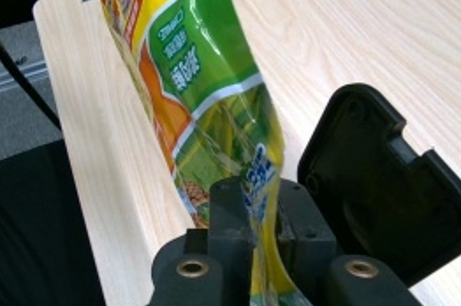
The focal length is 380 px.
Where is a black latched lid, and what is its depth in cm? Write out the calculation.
Location: (393, 199)
Edges: (319, 125), (445, 262)
Apparent span = √((445 - 319)² + (262 - 125)²) = 186 px
Real span ≈ 7.2 cm
Depth = focal length · real span / apparent span = 380 · 7.2 / 186 = 14.7 cm
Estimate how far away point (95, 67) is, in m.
0.38
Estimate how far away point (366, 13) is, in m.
0.40
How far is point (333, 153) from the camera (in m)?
0.17
